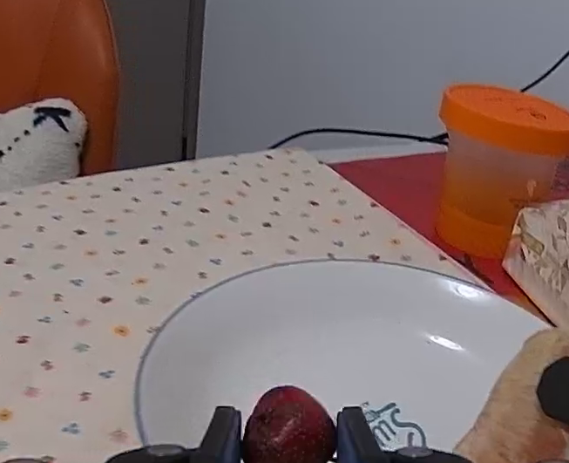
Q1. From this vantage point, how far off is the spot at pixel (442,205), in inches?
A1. Its depth is about 17.5 in.

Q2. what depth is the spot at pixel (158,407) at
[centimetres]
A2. 22.7 cm.

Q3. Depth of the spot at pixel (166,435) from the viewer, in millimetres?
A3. I'd say 216 mm.

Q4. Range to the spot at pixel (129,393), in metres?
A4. About 0.276 m from the camera.

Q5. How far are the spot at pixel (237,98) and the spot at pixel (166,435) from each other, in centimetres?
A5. That's roughly 143.3 cm.

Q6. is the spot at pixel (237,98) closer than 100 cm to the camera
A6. No.

